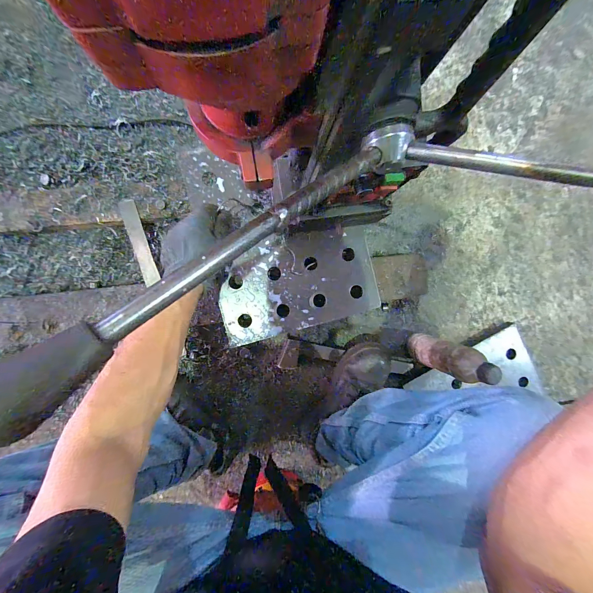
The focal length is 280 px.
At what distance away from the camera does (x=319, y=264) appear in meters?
0.541

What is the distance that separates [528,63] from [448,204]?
39.2 cm

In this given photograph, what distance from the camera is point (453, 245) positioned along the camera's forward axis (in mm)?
683

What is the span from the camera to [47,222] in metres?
0.538

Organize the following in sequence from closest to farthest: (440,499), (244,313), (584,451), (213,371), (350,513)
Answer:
(584,451)
(440,499)
(350,513)
(244,313)
(213,371)

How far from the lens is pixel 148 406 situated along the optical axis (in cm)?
28.6

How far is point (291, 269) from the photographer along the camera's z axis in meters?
0.536

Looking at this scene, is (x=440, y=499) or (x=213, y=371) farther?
(x=213, y=371)

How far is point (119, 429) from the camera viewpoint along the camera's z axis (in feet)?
0.847

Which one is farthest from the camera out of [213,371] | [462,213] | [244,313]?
[462,213]

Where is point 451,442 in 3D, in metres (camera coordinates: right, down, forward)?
(0.175, 0.165, 0.316)

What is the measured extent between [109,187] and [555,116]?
104.5 cm

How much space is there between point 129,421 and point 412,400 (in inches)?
15.83

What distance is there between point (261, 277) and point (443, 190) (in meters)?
0.487

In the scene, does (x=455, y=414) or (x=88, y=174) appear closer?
(x=455, y=414)

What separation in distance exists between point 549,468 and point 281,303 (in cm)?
40.8

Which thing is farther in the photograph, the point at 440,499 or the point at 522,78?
the point at 522,78

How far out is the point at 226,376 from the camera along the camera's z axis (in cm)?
62.4

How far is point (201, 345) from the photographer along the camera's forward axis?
1.991 feet

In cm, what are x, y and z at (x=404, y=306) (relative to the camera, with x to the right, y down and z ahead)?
(25.4, 2.3, 66.0)

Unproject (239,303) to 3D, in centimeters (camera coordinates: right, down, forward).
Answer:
(-10.8, 1.3, 52.9)

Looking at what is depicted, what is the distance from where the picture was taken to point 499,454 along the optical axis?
0.947 ft

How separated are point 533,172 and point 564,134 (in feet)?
2.811
